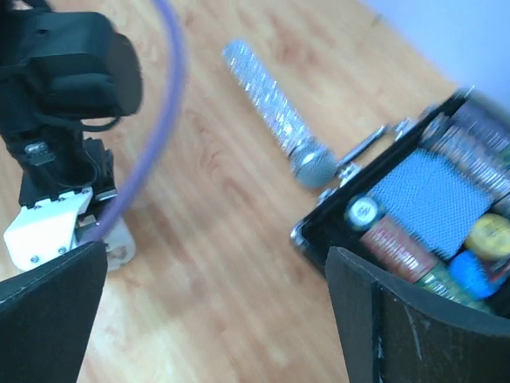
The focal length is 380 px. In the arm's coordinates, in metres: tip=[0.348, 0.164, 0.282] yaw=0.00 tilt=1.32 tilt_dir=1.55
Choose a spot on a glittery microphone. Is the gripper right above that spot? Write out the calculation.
Glittery microphone: at (314, 165)
Where the gripper would land: (210, 333)
Gap right in the image: about 0.111 m
Gap up in the image: about 0.172 m
Image right, in the arm's axes = (cos(yaw), sin(yaw)) = (cos(0.00), sin(0.00)) = (1.000, 0.000)
Image up, in the arm's axes = (-sin(yaw), cos(yaw)) = (0.000, 1.000)
Move = gap right * image right + gap up * image up = 0.111 * (1.000, 0.000) + 0.172 * (0.000, 1.000) = (0.111, 0.172) m
Target = tip + move = (0.348, 0.164) + (0.111, 0.172) = (0.459, 0.336) m
Distance to move = sqrt(0.111^2 + 0.172^2) = 0.205 m
Lined up (within 0.02 m)? 0.205 >= 0.02, so no
